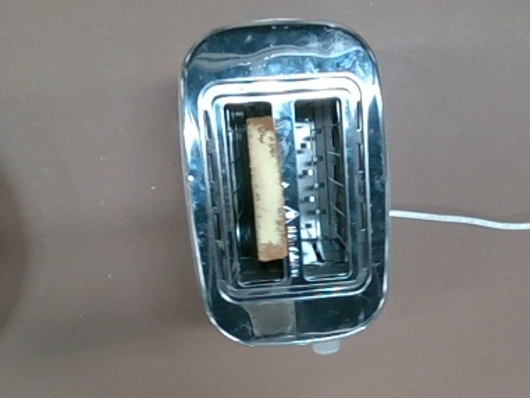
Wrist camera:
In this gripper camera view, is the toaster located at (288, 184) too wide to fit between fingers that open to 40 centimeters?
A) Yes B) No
B
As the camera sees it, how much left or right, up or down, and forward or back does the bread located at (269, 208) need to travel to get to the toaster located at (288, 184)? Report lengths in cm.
1.5 centimeters to the right, 1.8 centimeters up and 0.1 centimeters back
